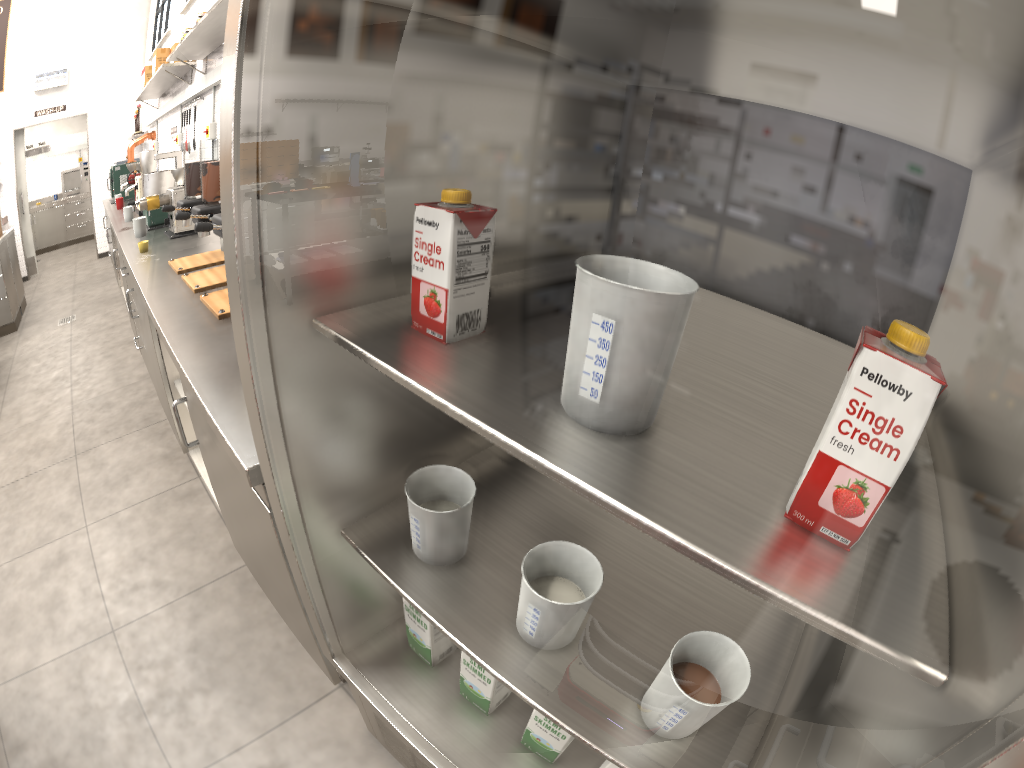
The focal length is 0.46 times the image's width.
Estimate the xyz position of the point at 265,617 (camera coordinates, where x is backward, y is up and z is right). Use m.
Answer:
(-1.254, -0.761, -0.803)

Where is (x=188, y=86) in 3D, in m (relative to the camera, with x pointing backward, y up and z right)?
(-2.538, 2.330, -2.534)

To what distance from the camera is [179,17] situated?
2.555 meters

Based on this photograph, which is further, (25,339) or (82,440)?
(25,339)

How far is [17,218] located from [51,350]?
146.26 inches

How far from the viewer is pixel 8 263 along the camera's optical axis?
2585mm

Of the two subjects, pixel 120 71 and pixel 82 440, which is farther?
pixel 120 71

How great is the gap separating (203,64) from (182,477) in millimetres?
2748

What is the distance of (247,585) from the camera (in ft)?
4.412

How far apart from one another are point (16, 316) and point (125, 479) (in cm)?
345.2

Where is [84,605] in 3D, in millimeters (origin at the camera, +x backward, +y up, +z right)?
(-1044, -790, -1525)

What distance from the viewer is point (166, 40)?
2.975 m

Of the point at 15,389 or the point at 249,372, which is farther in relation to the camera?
the point at 15,389

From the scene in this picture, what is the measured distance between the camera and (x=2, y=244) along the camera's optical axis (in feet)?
7.845

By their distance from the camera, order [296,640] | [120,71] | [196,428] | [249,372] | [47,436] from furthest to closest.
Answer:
[120,71]
[47,436]
[296,640]
[196,428]
[249,372]

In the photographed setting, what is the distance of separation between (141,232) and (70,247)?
23.030 feet

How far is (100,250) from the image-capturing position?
4.765m

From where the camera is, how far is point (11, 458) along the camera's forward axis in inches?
58.30

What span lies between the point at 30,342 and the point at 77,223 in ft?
17.610

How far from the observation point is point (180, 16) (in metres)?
2.529

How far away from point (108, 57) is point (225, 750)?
773.0 centimetres

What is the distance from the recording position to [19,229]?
11.784ft

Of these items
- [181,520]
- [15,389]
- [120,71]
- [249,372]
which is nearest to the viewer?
[249,372]
